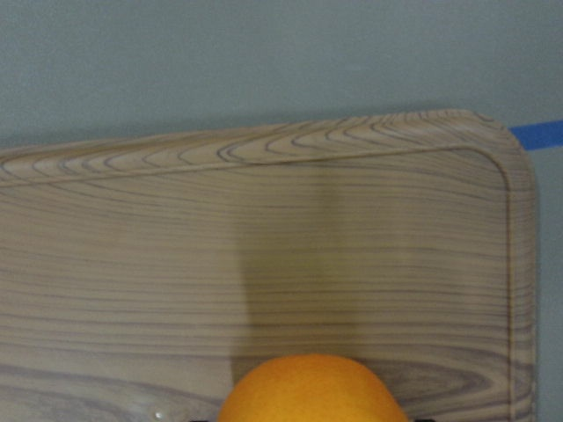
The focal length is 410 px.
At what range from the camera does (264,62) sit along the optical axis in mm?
156

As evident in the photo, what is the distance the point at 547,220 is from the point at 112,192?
0.168 m

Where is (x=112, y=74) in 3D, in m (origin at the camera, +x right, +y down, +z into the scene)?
(-0.065, -0.053, 0.157)

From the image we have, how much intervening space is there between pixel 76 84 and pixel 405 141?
0.127m

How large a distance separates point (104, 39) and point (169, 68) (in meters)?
0.027

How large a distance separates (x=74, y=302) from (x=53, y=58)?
0.094 m

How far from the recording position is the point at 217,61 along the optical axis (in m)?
0.156

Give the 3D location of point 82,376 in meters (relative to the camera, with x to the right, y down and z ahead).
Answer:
(-0.076, 0.063, 0.156)

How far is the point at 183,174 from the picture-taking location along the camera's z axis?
0.491 ft

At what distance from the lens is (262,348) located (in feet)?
0.513

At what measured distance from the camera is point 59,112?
0.519 feet

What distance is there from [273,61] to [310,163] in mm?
43

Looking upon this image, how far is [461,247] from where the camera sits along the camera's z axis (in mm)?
150

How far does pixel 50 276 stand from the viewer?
153 mm

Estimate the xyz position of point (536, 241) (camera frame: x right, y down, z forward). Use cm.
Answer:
(10.1, 1.1, 16.2)

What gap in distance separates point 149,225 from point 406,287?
0.322 feet

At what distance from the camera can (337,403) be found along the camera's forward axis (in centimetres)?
12.2

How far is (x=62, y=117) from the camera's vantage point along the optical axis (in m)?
0.158
